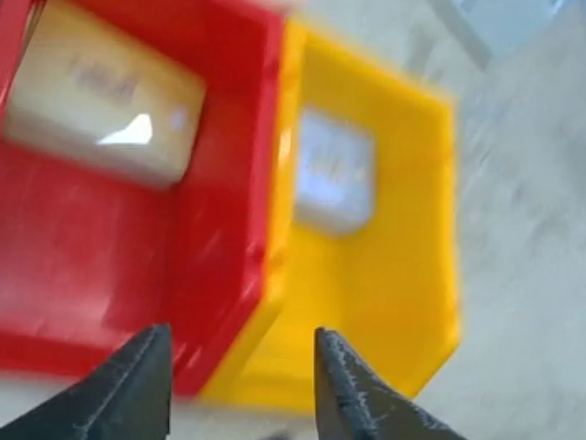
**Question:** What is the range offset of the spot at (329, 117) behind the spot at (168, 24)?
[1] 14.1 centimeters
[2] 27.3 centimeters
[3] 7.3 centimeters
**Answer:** 3

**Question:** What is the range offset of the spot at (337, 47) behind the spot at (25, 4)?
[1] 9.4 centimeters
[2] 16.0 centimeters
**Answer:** 1

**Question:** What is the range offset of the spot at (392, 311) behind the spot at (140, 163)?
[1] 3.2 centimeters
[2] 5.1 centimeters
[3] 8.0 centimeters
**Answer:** 2

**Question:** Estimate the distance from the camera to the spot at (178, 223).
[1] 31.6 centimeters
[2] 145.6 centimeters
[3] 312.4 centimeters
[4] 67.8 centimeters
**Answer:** 1

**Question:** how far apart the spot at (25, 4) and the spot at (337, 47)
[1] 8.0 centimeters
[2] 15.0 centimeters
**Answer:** 2

